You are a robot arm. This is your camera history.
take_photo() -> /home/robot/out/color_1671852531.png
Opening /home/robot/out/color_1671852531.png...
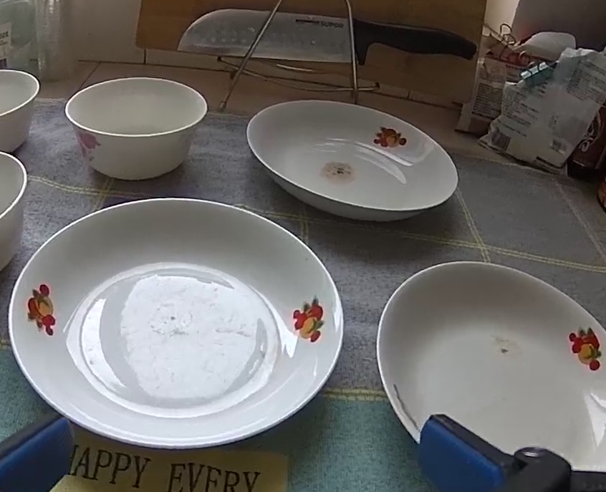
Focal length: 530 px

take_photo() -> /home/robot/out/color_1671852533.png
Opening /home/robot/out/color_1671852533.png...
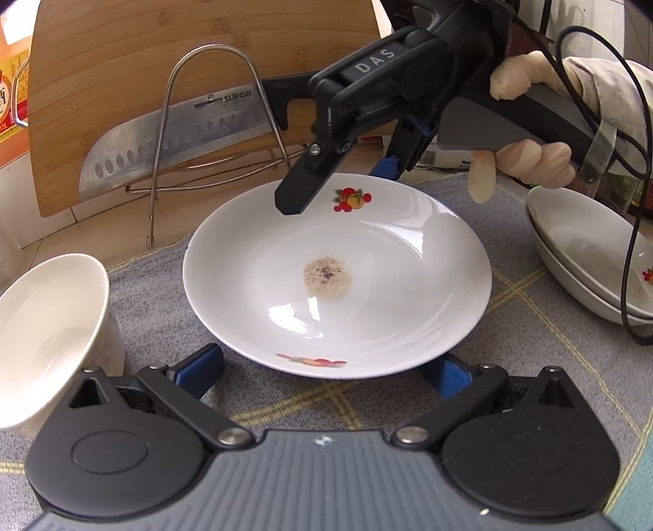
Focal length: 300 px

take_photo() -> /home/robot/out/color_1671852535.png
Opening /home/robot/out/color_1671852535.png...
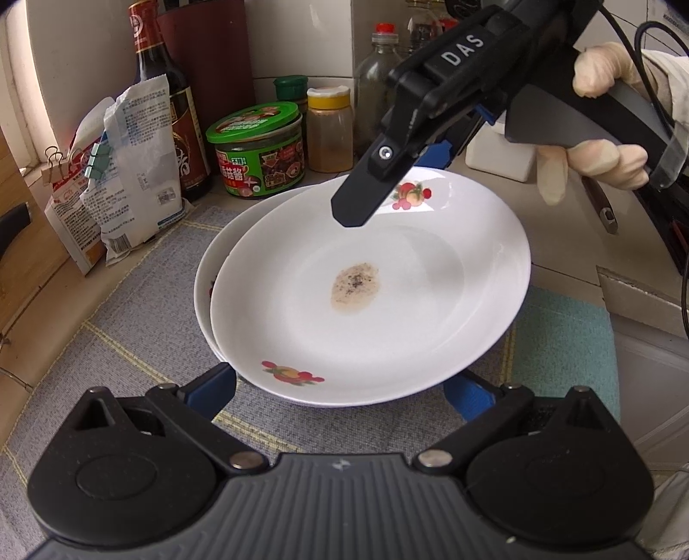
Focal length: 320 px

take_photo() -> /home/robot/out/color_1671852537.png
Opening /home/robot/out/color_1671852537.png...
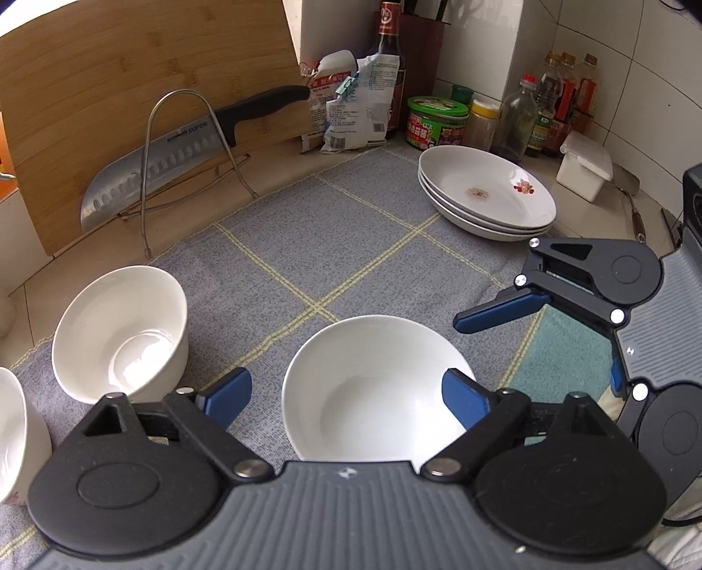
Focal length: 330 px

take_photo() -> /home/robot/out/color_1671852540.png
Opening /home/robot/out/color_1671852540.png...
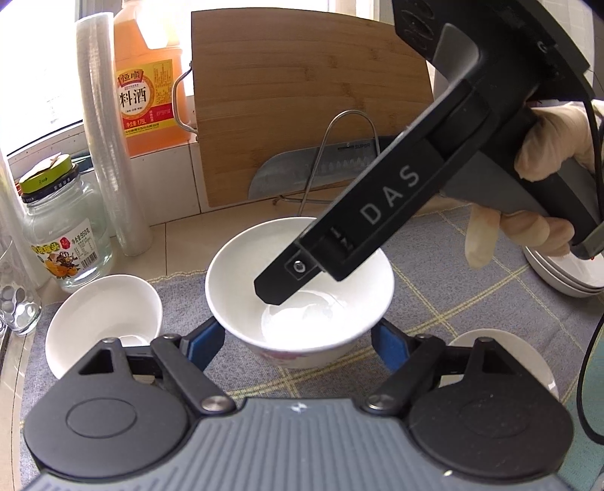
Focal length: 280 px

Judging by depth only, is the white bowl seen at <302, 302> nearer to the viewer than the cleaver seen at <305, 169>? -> yes
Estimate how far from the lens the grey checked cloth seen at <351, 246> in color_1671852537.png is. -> About 0.319m from the camera.
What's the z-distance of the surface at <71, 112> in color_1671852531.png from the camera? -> Roughly 0.378m.
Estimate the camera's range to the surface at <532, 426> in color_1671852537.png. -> The surface at <532, 426> in color_1671852537.png sits about 0.083m away.
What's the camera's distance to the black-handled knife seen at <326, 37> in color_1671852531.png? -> Looks like 0.502m.
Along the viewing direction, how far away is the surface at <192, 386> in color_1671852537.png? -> It's 0.208m away.
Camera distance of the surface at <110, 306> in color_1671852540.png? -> Estimated at 0.205m.
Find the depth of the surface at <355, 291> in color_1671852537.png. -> It's 0.280m away.
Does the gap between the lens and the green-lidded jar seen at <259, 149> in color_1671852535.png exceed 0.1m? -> yes
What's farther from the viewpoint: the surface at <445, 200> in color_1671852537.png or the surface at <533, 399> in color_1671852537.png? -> It's the surface at <445, 200> in color_1671852537.png.
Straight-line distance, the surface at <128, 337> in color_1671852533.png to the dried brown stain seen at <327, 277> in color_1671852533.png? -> They're about 0.131m apart.
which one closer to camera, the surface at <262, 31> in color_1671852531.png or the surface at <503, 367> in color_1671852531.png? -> Should be the surface at <503, 367> in color_1671852531.png.
